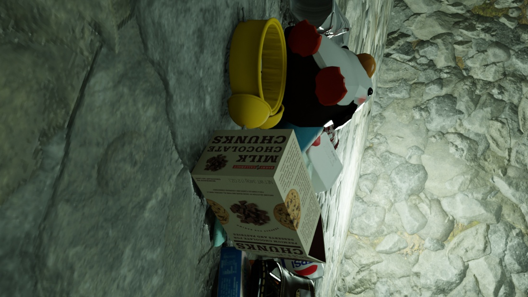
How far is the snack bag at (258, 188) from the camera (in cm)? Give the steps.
Opposite edges: (214, 132), (323, 262)
True size ≈ 20.4 cm
Size in pixels = sqrt((323 - 214)^2 + (262 - 132)^2) = 170 px
Focal length ≈ 440 px
Distance = focal length * true size / size in pixels = 440 * 20.4 / 170 = 52.8 cm
